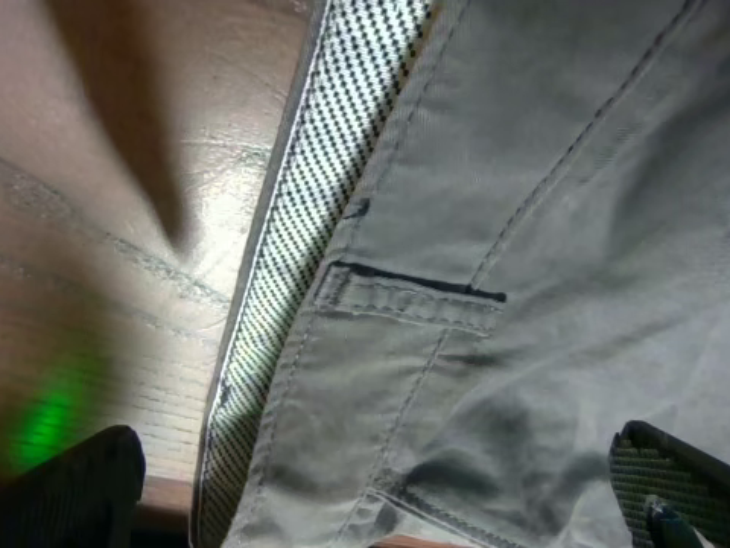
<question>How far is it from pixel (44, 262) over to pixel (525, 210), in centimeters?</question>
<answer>11.0 cm.</answer>
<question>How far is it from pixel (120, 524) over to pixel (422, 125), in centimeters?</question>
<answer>9.4 cm.</answer>
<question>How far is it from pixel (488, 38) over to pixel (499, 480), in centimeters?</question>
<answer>16.4 cm.</answer>
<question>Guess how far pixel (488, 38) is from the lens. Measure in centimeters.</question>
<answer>8.9 cm.</answer>
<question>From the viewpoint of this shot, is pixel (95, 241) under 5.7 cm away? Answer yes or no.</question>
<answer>No.</answer>
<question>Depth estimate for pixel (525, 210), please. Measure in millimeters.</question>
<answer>116 mm.</answer>
